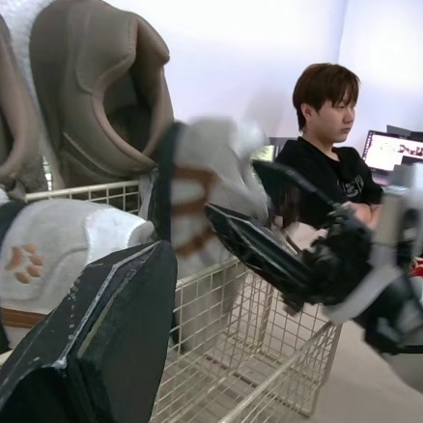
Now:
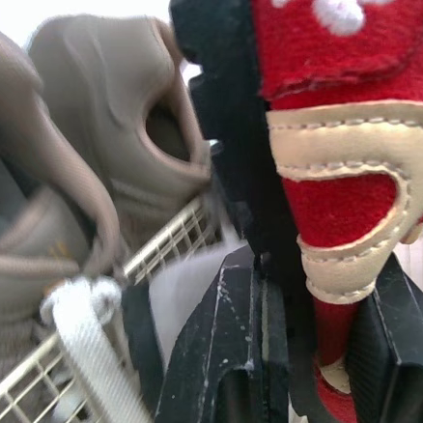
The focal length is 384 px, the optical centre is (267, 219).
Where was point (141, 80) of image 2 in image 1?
[107, 58]
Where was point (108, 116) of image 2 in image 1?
[71, 75]
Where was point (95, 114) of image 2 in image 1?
[62, 70]
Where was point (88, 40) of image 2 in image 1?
[84, 17]
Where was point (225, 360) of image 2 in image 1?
moved
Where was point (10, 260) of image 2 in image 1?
out of view
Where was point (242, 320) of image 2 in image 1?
moved
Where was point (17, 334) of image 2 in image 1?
out of view
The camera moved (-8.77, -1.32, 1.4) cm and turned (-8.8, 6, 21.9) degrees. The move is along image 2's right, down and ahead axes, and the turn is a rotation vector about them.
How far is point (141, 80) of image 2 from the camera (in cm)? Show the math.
Same point in image 1: (107, 58)
Lens distortion: small
With the camera's turn undone = (107, 58) rotated by (8.8, -6, -21.9) degrees = (-23, 64)
Shift in x = -23 - 141 = -164 px
Pixels from centre = -23 - 267 = -290 px
Depth = (focal length * move right - pixels from centre * move ahead) / shift = (384 * (-8.77) - (-290) * 1.4) / (-164) = (-3367.68 - (-406)) / (-164) = -2961.68 / (-164) = 18.1 cm
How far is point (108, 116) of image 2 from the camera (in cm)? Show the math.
Same point in image 1: (71, 75)
Lens distortion: small
With the camera's turn undone = (71, 75) rotated by (8.8, -6, -21.9) degrees = (-54, 97)
Shift in x = -54 - 108 = -162 px
Pixels from centre = -54 - 267 = -321 px
Depth = (focal length * move right - pixels from centre * move ahead) / shift = (384 * (-8.77) - (-321) * 1.4) / (-162) = (-3367.68 - (-449.4)) / (-162) = -2918.28 / (-162) = 18.0 cm
